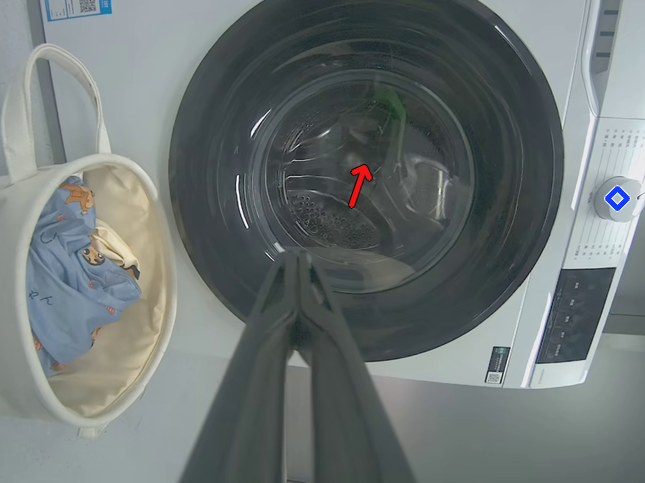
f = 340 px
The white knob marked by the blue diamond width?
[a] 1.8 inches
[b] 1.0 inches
[a]
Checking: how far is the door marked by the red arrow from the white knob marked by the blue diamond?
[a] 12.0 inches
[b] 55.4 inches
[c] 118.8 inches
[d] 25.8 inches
[a]
